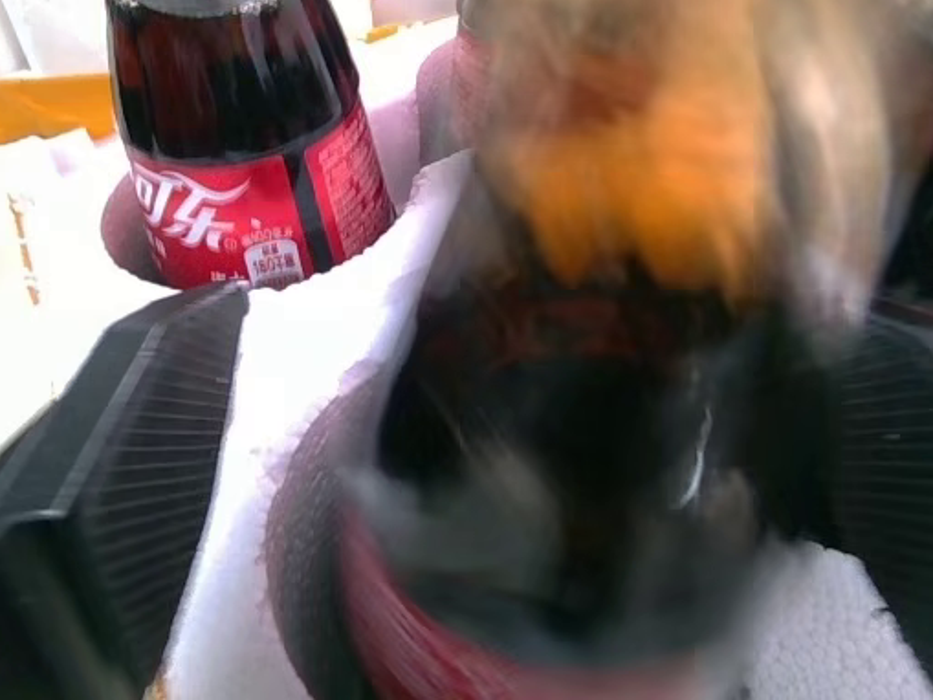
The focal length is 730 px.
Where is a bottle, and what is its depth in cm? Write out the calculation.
Pixel: (237, 81)
Edges: (111, 73), (335, 14)
Span in pixels = √((335 − 111)² + (73 − 14)²) = 232 px
Actual span ≈ 4.4 cm
Distance = focal length × actual span ÷ span in pixels = 730 × 4.4 ÷ 232 = 13.8 cm
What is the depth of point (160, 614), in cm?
6.6
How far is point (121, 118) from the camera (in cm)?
14.0
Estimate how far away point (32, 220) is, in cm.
15.5
